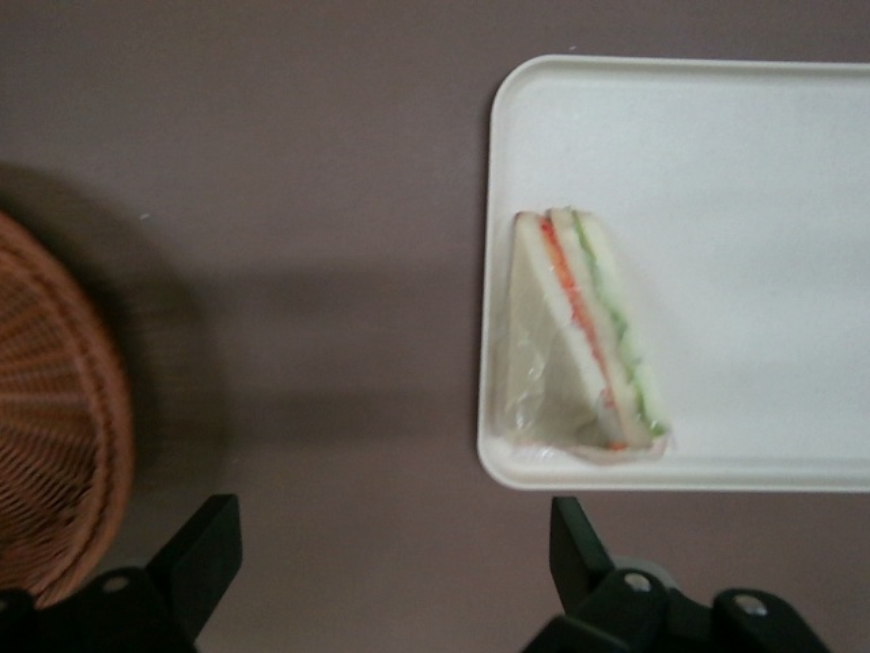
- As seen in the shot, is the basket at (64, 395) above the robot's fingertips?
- Yes.
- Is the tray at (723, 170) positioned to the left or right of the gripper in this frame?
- Right.
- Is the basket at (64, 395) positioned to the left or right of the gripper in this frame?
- Left.
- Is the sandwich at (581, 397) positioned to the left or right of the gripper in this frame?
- Right.
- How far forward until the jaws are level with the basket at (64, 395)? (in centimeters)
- Approximately 16.6 cm.
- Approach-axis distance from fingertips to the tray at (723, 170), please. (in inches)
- Approximately 6.9 in.
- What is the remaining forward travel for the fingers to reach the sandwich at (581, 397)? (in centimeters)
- Approximately 9.4 cm.
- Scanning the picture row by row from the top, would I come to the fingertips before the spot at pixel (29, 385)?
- No.
